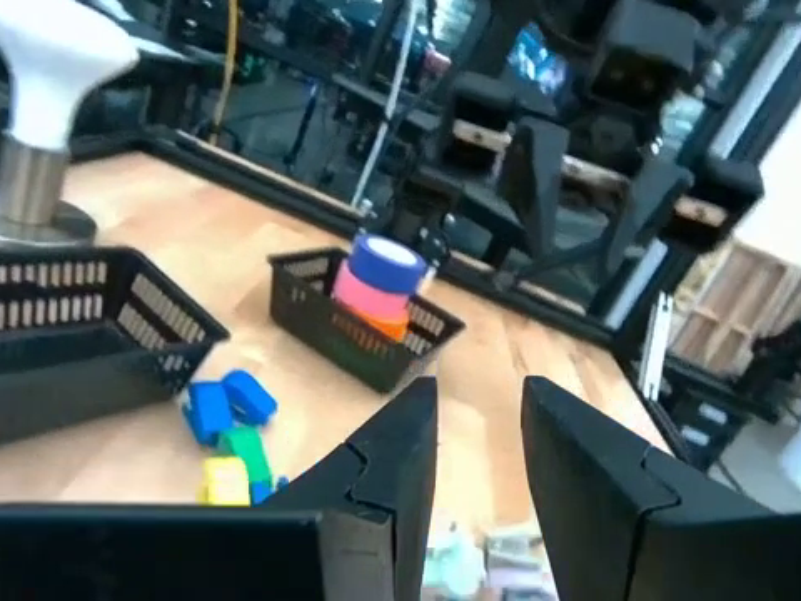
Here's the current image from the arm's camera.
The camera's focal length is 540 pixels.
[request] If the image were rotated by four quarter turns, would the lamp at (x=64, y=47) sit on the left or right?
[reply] Left
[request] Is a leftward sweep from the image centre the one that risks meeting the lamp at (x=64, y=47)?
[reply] Yes
